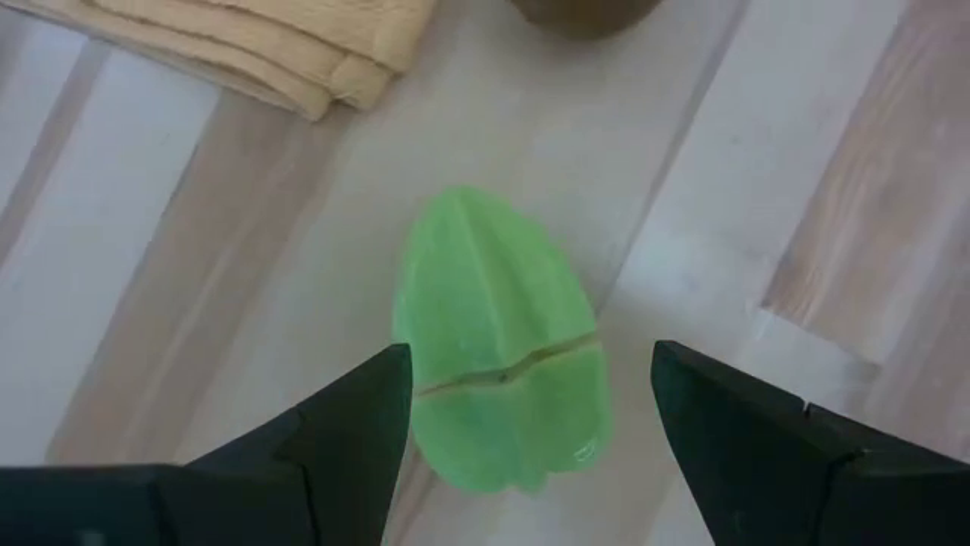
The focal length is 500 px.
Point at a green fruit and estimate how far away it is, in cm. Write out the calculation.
Location: (500, 364)
Opposite edges: (469, 187), (525, 488)
Size in pixels = √((525 - 469)² + (488 - 187)²) = 306 px
True size ≈ 7.3 cm
Depth = focal length × true size / size in pixels = 500 × 7.3 / 306 = 11.9 cm
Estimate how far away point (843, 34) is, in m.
0.151
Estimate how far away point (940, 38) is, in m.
0.151
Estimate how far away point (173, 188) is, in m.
0.148
